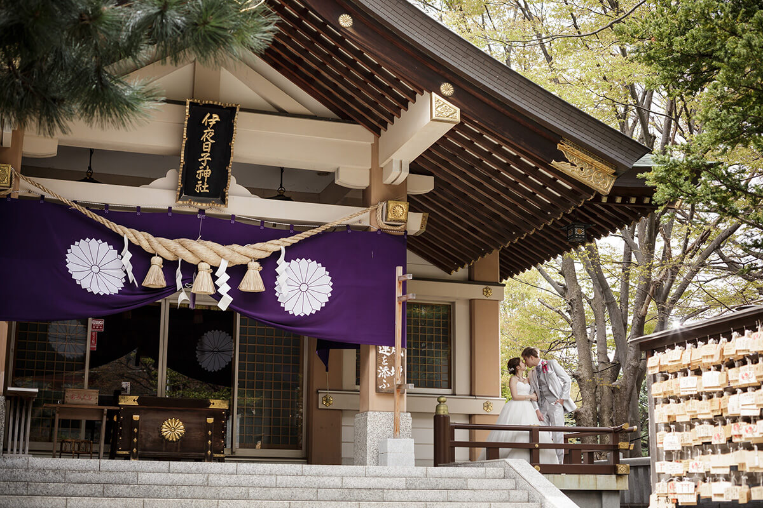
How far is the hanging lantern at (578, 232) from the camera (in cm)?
928.9
